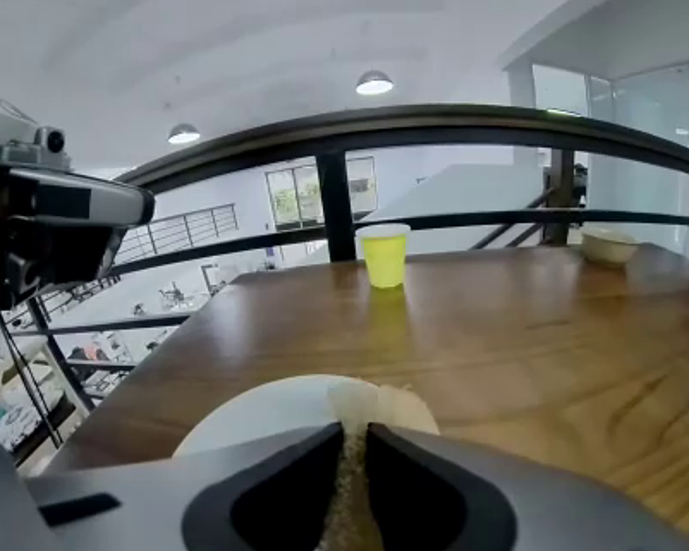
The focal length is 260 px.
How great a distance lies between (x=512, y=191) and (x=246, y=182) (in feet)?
20.043

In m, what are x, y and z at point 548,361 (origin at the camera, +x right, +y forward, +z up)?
(0.163, 0.165, -0.066)

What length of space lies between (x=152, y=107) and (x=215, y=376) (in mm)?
6296

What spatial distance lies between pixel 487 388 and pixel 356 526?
0.406ft

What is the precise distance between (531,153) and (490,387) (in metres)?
3.448

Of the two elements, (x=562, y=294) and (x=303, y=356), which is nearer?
(x=303, y=356)

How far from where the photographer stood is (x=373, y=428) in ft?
0.300

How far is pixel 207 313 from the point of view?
35.5 cm

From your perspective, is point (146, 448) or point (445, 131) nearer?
point (146, 448)

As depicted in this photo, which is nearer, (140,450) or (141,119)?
(140,450)

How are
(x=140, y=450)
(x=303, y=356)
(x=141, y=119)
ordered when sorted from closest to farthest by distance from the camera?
(x=140, y=450)
(x=303, y=356)
(x=141, y=119)

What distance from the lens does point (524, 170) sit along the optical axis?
1870 mm

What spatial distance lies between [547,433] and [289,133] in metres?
0.581

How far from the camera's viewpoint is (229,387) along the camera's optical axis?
0.196m

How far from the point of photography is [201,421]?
0.147 meters

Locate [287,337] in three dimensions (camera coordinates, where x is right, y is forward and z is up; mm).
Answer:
(-60, 262, -64)

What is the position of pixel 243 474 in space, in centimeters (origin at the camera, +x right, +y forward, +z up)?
(-2.9, 5.8, -5.5)

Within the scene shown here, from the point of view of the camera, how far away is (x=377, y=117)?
0.466m

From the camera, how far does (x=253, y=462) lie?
0.065m

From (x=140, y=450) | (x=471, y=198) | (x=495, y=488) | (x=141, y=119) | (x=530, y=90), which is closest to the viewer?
(x=495, y=488)

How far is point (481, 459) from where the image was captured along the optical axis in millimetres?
60

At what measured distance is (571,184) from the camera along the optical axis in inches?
63.85

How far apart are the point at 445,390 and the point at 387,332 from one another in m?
0.092
